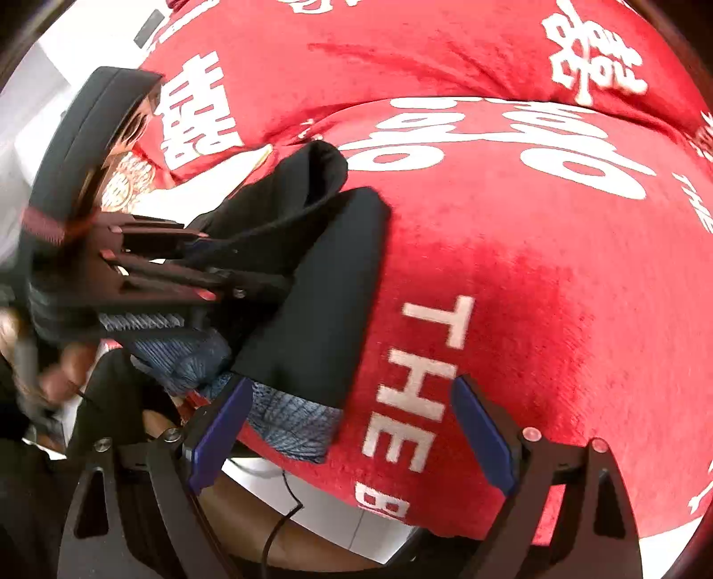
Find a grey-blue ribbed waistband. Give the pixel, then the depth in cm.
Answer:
(290, 423), 13.1 cm

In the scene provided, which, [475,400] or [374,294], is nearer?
[475,400]

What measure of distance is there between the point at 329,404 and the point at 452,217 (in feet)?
0.46

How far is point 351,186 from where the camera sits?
0.22 meters

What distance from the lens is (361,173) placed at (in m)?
0.23

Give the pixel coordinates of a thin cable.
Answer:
(278,528)

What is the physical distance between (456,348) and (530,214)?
0.10m

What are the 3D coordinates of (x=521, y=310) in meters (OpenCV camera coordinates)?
(0.091, 0.005, 0.128)

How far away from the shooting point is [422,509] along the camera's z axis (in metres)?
0.12

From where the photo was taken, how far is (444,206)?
0.576ft

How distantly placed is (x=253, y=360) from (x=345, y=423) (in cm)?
6.4

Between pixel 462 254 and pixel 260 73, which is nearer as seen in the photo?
pixel 462 254

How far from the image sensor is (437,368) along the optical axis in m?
0.14

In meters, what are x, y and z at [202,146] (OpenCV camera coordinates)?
(-0.348, -0.359, 0.504)

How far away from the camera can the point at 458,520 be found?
109 millimetres

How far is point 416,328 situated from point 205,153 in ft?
2.10

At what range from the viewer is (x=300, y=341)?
5.61 inches

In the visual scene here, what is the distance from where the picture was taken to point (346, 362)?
0.15m

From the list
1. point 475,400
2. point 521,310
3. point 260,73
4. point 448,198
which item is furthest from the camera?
point 260,73
